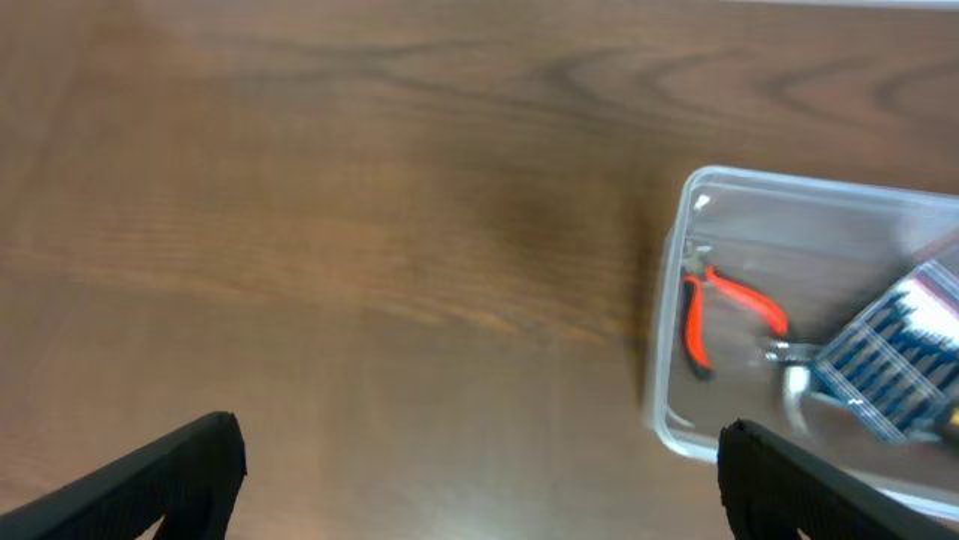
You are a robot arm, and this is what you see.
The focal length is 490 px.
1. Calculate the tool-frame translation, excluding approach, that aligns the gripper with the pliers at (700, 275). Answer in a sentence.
The in-plane displacement from the gripper axis to the pliers at (700, 275) amounts to 176mm to the right and 105mm down.
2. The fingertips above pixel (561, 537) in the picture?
Yes.
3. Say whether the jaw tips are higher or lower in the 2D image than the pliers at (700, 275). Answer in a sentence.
The jaw tips are lower in the 2D image.
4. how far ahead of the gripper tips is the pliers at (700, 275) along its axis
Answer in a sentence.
Moving straight along its axis, the tool tip reaches the level of the pliers at (700, 275) after 282mm.
